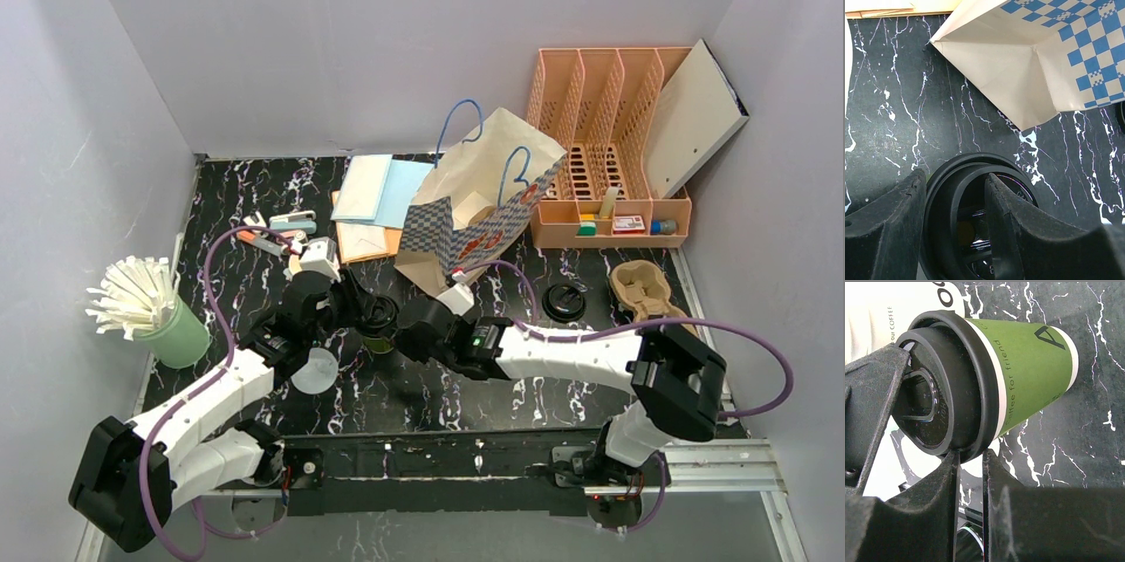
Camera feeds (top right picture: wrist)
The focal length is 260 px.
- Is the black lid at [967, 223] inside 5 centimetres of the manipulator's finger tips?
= yes
